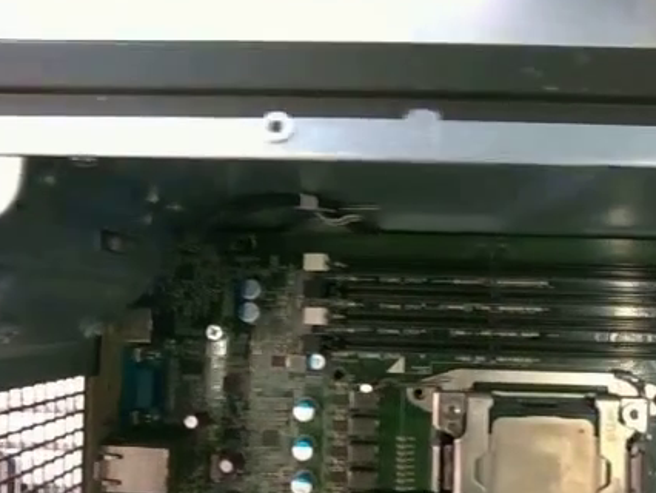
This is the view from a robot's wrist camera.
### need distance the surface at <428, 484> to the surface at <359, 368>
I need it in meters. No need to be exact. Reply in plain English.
roughly 0.05 metres

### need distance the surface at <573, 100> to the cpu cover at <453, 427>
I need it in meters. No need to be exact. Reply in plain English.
roughly 0.16 metres

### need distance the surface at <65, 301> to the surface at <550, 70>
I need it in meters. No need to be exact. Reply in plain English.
roughly 0.13 metres

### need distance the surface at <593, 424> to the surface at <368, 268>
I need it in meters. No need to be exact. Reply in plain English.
roughly 0.10 metres

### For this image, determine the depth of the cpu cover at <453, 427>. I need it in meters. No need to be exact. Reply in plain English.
That's 0.23 metres.

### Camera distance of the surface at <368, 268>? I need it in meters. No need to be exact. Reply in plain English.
Roughly 0.24 metres from the viewpoint.

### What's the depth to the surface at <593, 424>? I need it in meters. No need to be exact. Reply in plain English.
0.22 metres.

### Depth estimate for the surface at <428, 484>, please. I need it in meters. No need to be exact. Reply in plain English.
Its depth is about 0.23 metres.

